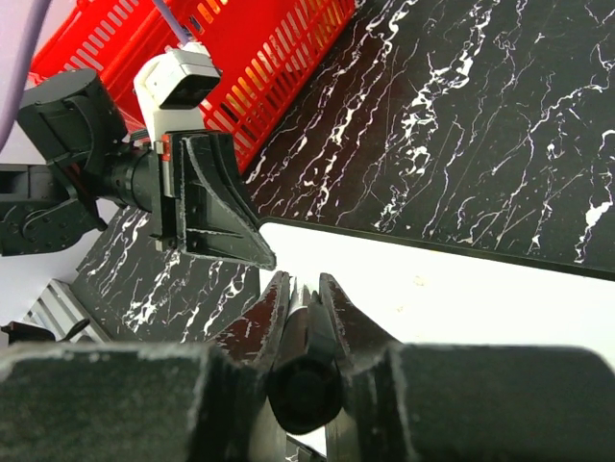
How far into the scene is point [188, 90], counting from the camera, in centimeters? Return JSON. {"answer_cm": 28.5}
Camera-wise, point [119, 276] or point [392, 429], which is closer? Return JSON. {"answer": "point [392, 429]"}
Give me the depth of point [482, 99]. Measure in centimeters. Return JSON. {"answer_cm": 44.3}
